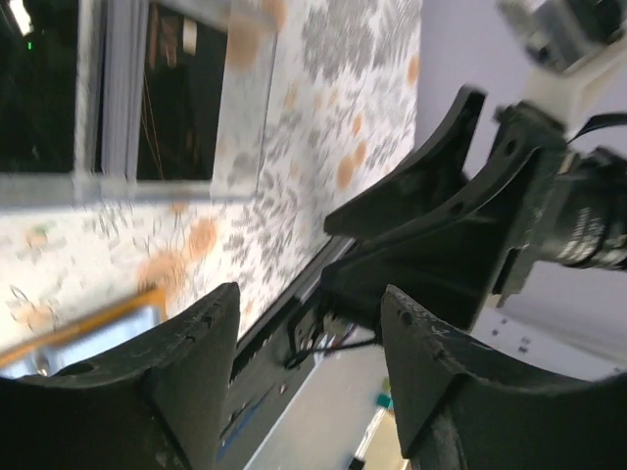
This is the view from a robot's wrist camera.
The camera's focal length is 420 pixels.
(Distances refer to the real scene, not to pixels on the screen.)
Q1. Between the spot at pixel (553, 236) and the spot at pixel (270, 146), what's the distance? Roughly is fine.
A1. ~22 cm

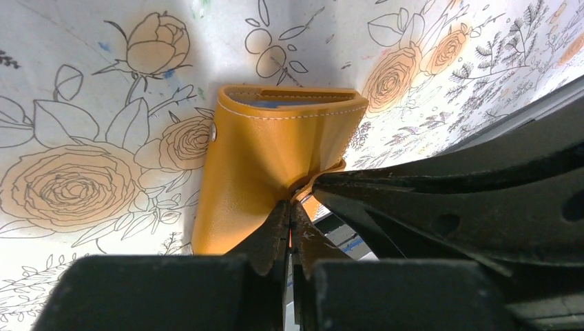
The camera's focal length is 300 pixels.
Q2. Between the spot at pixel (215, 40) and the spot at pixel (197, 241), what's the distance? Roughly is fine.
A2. ~10 cm

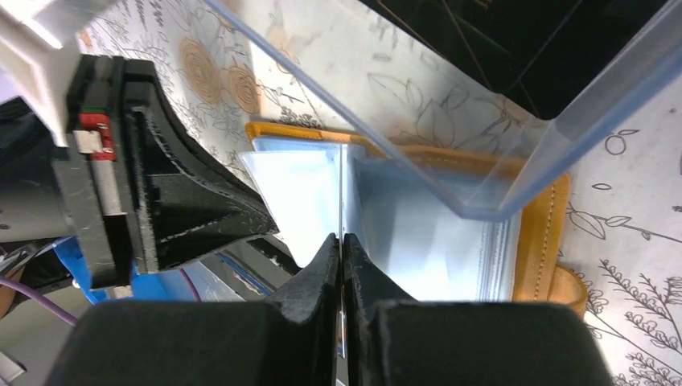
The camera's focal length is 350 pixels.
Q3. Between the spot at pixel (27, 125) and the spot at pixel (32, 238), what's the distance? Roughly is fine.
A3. ~5 cm

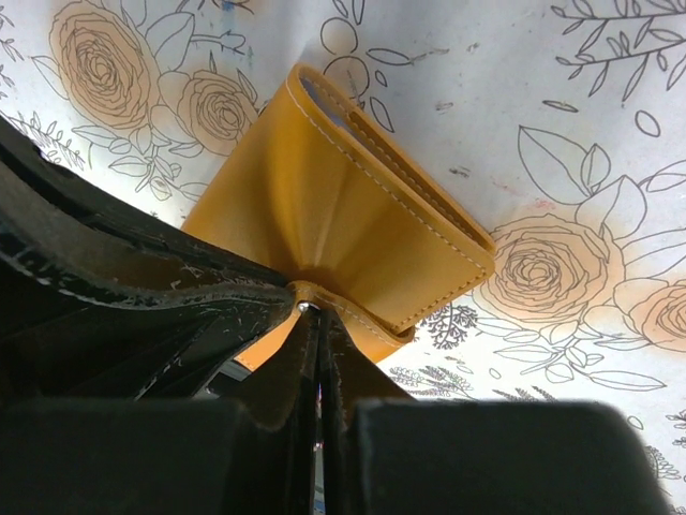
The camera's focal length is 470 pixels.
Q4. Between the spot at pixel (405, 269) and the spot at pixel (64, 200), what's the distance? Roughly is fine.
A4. ~9 cm

